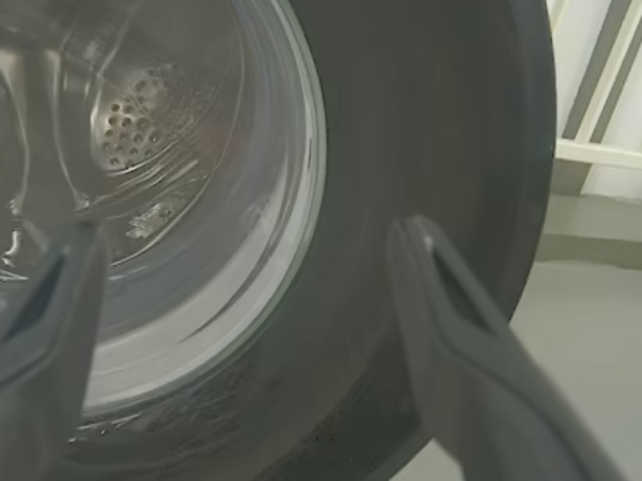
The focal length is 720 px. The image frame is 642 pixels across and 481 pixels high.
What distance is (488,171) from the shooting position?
0.309 metres

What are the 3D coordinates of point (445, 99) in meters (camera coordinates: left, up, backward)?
(-0.052, 0.059, -0.300)

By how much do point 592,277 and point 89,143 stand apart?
133.8 cm

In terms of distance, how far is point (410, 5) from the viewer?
28.3cm

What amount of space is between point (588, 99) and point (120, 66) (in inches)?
57.47

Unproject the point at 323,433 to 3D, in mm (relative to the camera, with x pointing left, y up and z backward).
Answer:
(0, -95, -379)

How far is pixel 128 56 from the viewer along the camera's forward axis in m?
0.369

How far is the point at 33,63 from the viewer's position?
363 mm

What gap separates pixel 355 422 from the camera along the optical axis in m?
0.373

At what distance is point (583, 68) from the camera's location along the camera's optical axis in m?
1.577

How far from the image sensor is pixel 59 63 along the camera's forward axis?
36.6cm

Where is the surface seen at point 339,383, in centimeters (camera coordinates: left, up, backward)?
(-0.9, -6.9, -36.7)

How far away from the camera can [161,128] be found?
39.2 cm

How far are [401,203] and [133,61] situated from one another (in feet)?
0.538

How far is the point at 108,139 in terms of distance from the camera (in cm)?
39.3
